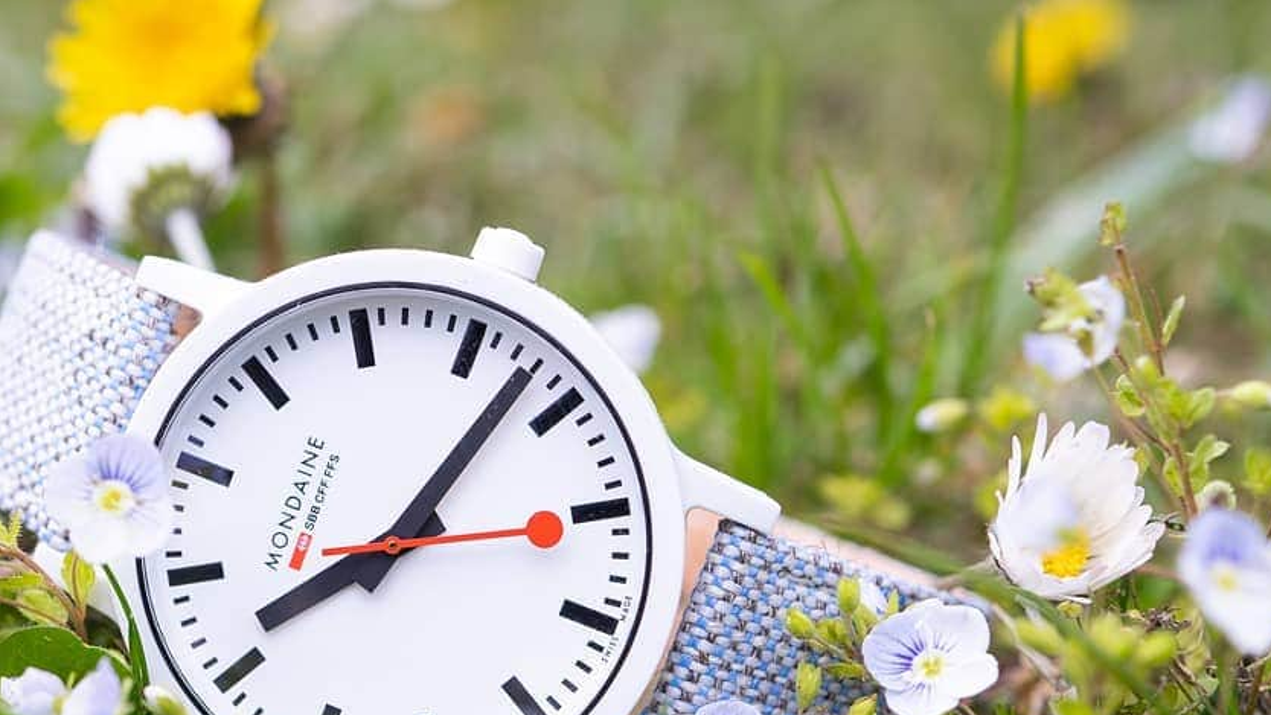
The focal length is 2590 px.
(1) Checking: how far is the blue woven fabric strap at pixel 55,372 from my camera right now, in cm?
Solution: 18.8 centimetres
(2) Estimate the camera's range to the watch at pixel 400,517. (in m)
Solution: 0.182 metres
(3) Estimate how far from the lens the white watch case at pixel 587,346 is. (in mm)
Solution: 182 millimetres
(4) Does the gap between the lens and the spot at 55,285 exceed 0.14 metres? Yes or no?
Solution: yes
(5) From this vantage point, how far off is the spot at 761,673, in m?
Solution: 0.185 metres
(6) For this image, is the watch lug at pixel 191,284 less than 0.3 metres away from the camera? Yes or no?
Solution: yes
